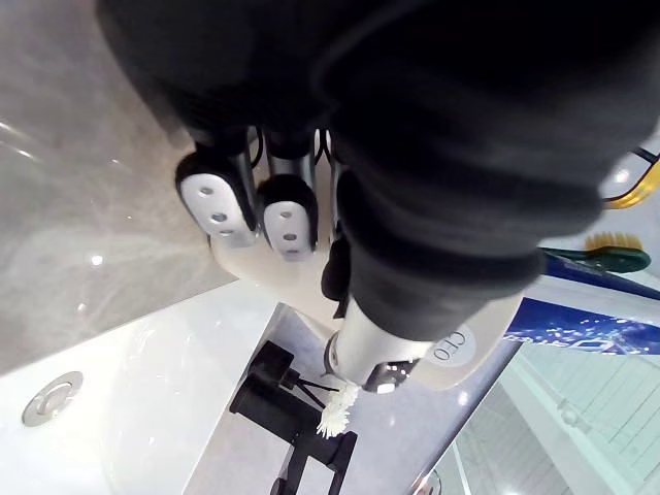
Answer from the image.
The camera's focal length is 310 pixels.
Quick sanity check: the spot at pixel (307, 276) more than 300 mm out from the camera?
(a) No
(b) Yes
(a) No

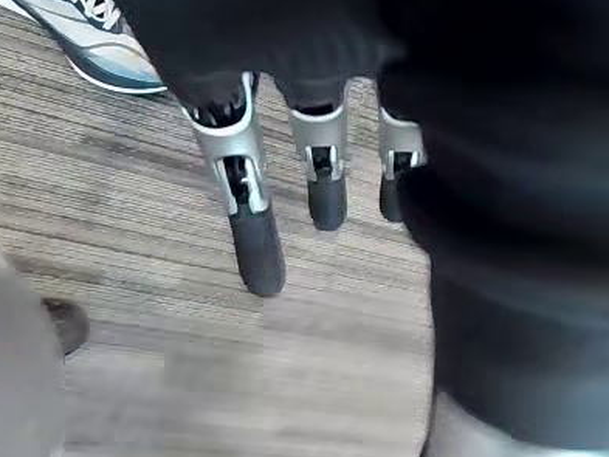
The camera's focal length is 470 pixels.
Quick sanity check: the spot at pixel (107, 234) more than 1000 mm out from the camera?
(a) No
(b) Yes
(a) No

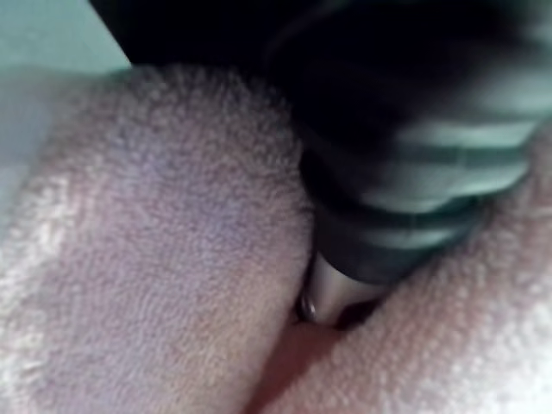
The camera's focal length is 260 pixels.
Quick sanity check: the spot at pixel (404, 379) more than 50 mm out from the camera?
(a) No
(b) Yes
(b) Yes

